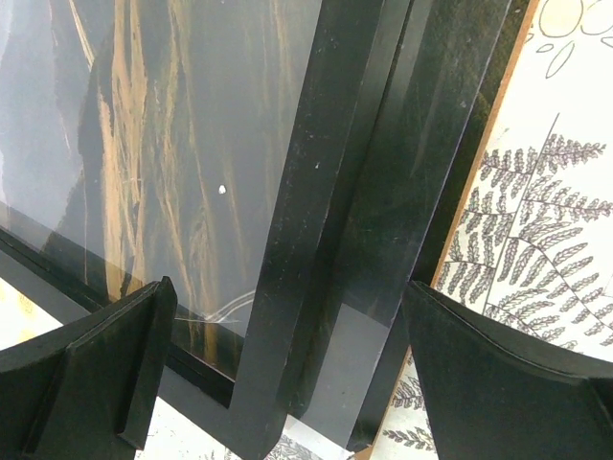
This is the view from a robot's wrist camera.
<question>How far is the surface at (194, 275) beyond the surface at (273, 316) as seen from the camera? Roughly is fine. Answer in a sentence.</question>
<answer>It's 4 centimeters farther away.</answer>
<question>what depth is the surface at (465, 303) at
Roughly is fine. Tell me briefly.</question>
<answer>Depth: 15 centimeters.</answer>
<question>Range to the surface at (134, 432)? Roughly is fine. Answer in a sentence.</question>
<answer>I'd say 11 centimeters.</answer>
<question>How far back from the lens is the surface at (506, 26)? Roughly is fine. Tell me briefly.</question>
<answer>Looks like 12 centimeters.</answer>
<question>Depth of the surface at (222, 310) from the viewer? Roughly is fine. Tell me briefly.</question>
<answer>Roughly 21 centimeters.</answer>
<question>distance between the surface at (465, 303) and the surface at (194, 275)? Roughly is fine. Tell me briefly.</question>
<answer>Roughly 13 centimeters in a straight line.</answer>
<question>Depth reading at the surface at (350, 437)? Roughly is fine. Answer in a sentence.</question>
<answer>I'd estimate 18 centimeters.</answer>
